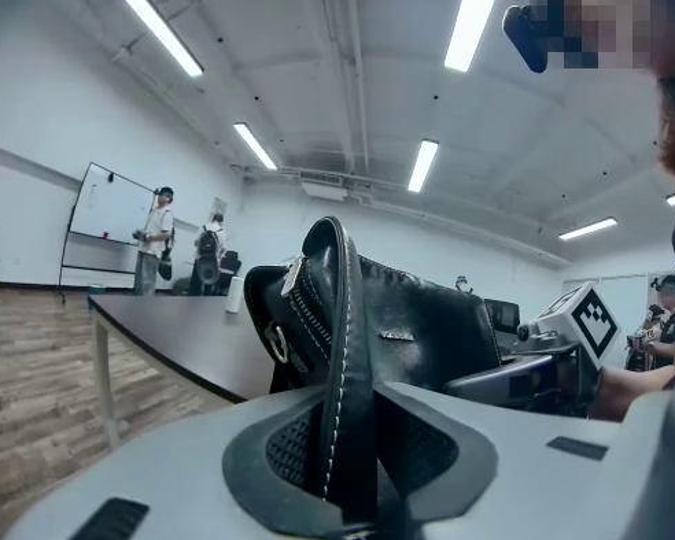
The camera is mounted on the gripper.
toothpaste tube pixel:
not in the image
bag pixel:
(342, 372)
